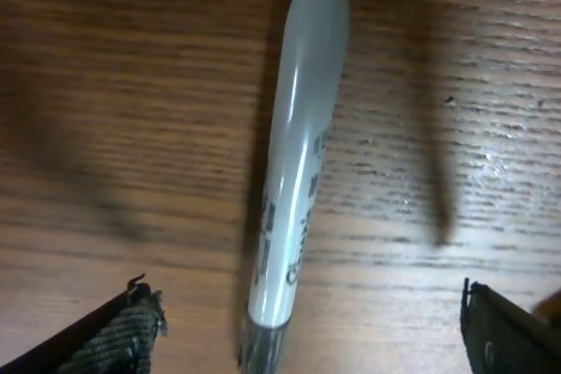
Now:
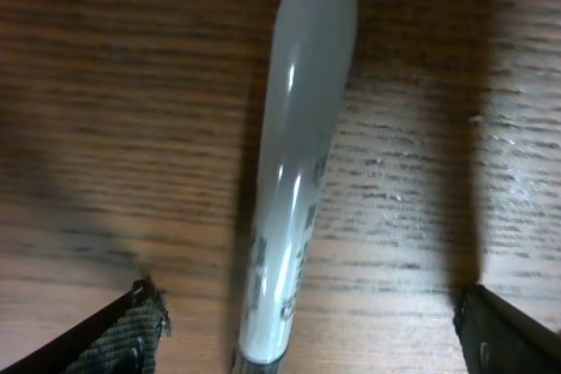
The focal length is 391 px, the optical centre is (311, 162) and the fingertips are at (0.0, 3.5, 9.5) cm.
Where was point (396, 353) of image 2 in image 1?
[389, 327]
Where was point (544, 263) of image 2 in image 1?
[518, 236]
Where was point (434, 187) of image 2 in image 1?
[418, 165]
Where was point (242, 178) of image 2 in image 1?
[254, 156]
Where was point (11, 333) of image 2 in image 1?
[42, 308]
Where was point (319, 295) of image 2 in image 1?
[320, 268]
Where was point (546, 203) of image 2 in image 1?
[515, 179]
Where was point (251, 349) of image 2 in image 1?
[258, 316]
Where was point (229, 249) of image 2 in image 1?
[241, 223]
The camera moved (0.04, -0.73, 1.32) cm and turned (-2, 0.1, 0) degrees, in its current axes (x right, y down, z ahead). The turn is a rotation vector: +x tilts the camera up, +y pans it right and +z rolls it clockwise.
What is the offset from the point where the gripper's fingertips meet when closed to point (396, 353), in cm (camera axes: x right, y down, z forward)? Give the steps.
Match in image 1: (389, 327)
Lens distortion: small
With the camera's turn undone = (389, 327) rotated by (2, -0.1, 0) degrees = (387, 311)
Parallax in y = 311 - 353 = -42 px
Pixels from centre = 311 - 162 = 149 px
Depth = (focal length * move down - pixels from centre * move ahead) / parallax = (391 * (-0.73) - 149 * 1.32) / (-42) = (-285.43 - 196.68) / (-42) = -482.11 / (-42) = 11.5 cm
Right of the camera = (x - centre x) * depth / focal length = (396 - 311) * 11.5 / 391 = 2.5 cm
Down from the camera = (y - centre y) * depth / focal length = (353 - 162) * 11.5 / 391 = 5.6 cm
Offset = (right, down, depth) - fingertips = (2.5, 5.6, 11.5) - (0.0, 3.5, 9.5) = (2.5, 2.1, 2.0) cm
Between the fingers? no
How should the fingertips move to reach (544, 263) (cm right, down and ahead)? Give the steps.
Match in image 1: (518, 236)
Lens distortion: small
With the camera's turn undone = (518, 236) rotated by (2, -0.1, 0) degrees = (516, 222)
Parallax in y = 222 - 263 = -41 px
Pixels from centre = 222 - 162 = 60 px
Depth = (focal length * move down - pixels from centre * move ahead) / parallax = (391 * (-0.73) - 60 * 1.32) / (-41) = (-285.43 - 79.2) / (-41) = -364.63 / (-41) = 8.9 cm
Right of the camera = (x - centre x) * depth / focal length = (544 - 311) * 8.9 / 391 = 5.3 cm
Down from the camera = (y - centre y) * depth / focal length = (263 - 162) * 8.9 / 391 = 2.3 cm
Offset = (right, down, depth) - fingertips = (5.3, 2.3, 8.9) - (0.0, 3.5, 9.5) = (5.3, -1.2, -0.6) cm
Between the fingers? no
